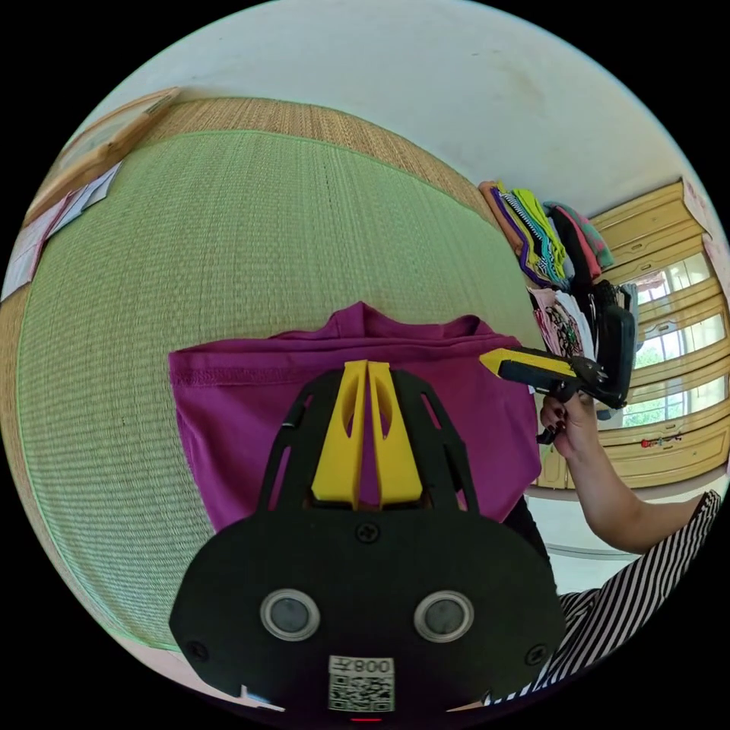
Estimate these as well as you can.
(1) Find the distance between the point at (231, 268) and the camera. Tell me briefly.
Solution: The distance from the camera to the point at (231, 268) is 19.7 cm.
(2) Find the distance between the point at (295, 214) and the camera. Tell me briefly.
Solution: The distance from the camera to the point at (295, 214) is 24.8 cm.
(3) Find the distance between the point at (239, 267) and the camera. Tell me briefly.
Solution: The distance from the camera to the point at (239, 267) is 20.2 cm.
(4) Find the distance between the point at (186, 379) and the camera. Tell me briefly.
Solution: The distance from the camera to the point at (186, 379) is 14.1 cm.
